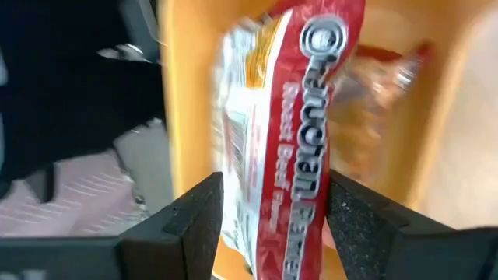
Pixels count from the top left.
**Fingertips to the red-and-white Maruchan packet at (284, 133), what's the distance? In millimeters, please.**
The red-and-white Maruchan packet at (284, 133) is 29 millimeters away.

